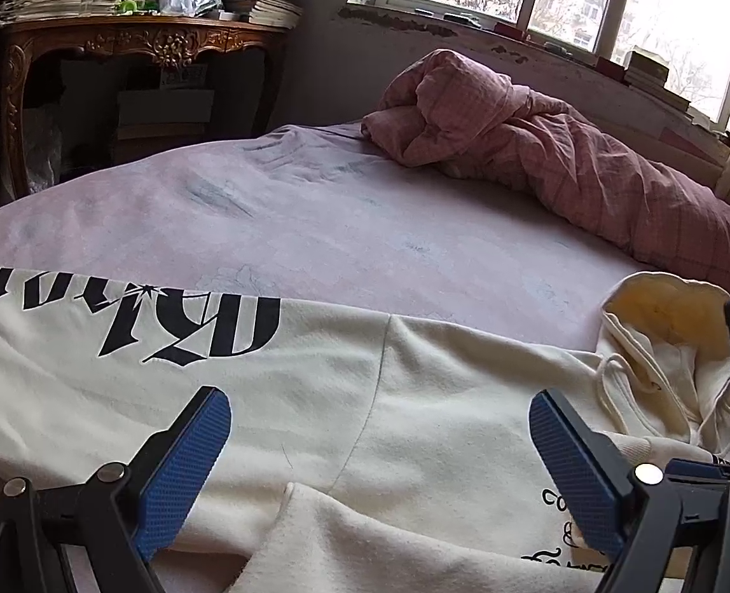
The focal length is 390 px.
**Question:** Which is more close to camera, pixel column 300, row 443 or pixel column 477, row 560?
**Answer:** Pixel column 477, row 560.

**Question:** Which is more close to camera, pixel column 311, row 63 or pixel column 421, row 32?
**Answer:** Pixel column 421, row 32.

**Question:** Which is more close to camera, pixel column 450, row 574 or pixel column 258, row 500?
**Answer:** Pixel column 450, row 574.

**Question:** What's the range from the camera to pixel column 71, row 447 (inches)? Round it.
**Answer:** Roughly 6 inches from the viewpoint.

